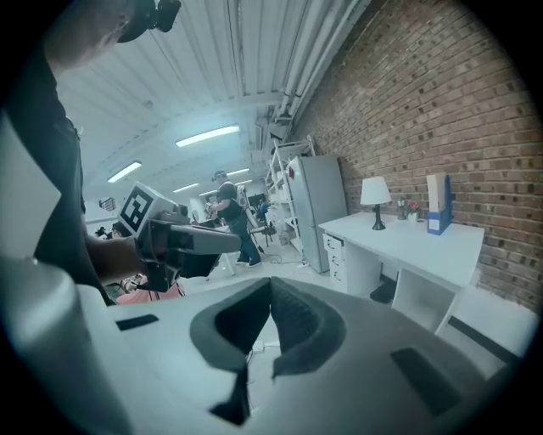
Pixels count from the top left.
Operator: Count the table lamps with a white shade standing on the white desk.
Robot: Just one.
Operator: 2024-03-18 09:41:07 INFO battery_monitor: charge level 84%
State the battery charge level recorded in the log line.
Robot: 84%
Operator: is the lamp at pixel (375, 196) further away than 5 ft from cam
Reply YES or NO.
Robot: NO.
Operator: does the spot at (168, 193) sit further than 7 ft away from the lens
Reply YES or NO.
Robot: YES.
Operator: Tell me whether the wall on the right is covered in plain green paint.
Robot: No, that wall is brick.
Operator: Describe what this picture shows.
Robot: A fisheye view from a gripper shows a bright workshop-like room with people on the left and in the background, shelving, a tall grey cabinet or fridge, and a white desk along the right side.
